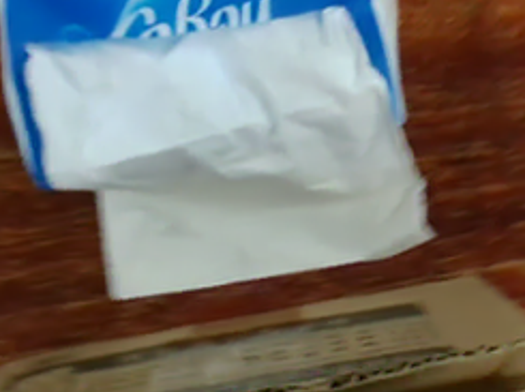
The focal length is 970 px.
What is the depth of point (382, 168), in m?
0.389
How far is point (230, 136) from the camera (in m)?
0.364
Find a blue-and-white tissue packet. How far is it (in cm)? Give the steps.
Location: (200, 24)
Endpoints: (13, 120), (396, 64)
Apparent span = sqrt((396 - 13)^2 + (120 - 64)^2) = 387 px
True span ≈ 14.5 cm
Depth = focal length * true span / apparent span = 970 * 14.5 / 387 = 36.3 cm
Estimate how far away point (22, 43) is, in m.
0.357
